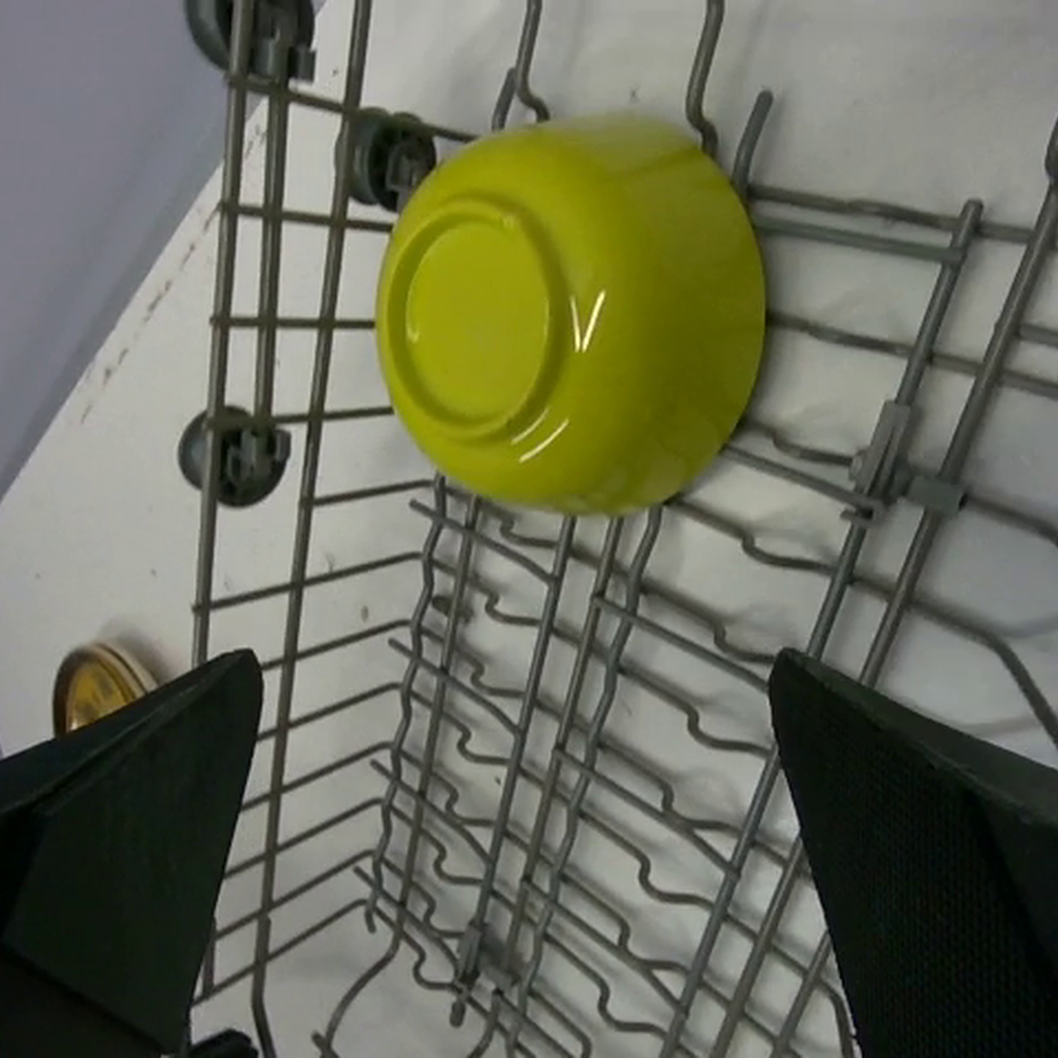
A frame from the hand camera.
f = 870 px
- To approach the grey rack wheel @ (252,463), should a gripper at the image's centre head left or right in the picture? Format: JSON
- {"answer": "left"}
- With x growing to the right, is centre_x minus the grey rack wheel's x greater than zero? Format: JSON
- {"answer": "yes"}
